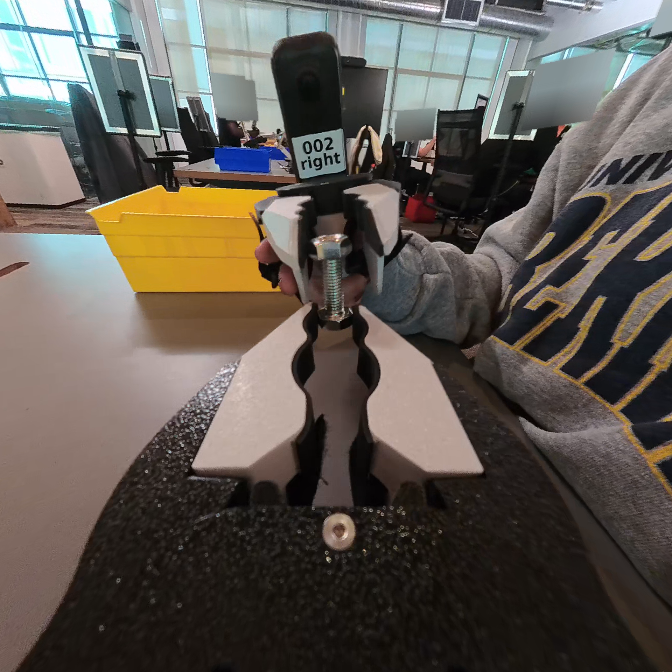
greater camera distance (the surface at (21, 231), the surface at (408, 221)): the surface at (408, 221)
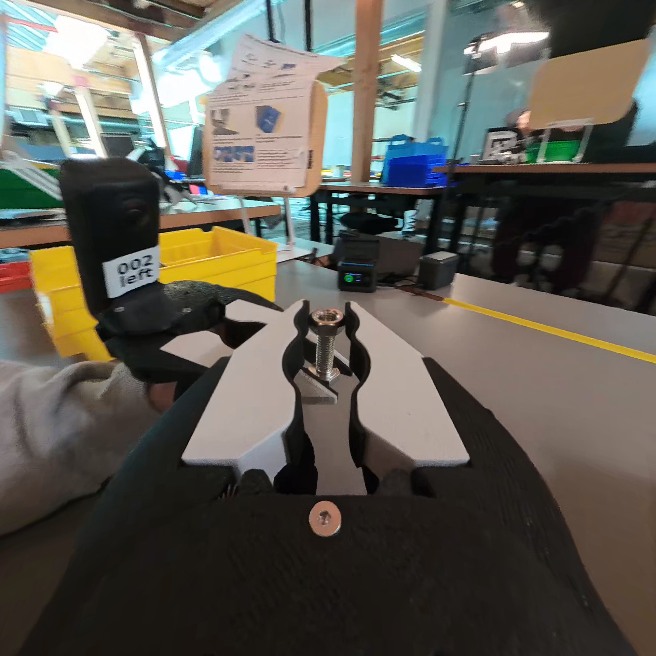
greater camera distance (the surface at (57, 555), the surface at (83, 32)): the surface at (83, 32)
